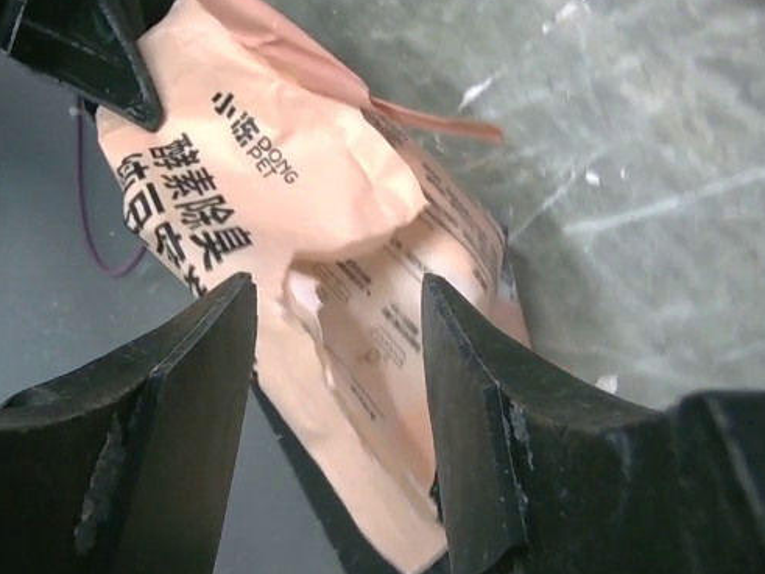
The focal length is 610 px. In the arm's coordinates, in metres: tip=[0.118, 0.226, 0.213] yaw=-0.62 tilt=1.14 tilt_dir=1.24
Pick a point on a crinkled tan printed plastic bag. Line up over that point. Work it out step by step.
Crinkled tan printed plastic bag: at (278, 175)
Where the gripper would land: (562, 307)
Offset right in the picture ≈ -0.092 m
Offset up in the picture ≈ 0.058 m
Picture right, in the arm's axes = (cos(yaw), sin(yaw)) = (cos(-0.62), sin(-0.62)) = (0.814, -0.581)
Picture up, in the arm's axes = (-sin(yaw), cos(yaw)) = (0.581, 0.814)
Move = offset right × picture right + offset up × picture up = -0.092 × (0.814, -0.581) + 0.058 × (0.581, 0.814) = (-0.041, 0.101) m
Target = tip + move = (0.118, 0.226) + (-0.041, 0.101) = (0.077, 0.327) m
Distance to move = √((-0.041)² + 0.101²) = 0.109 m
Lined up already (within 0.02 m)? 0.109 ≥ 0.02, so no
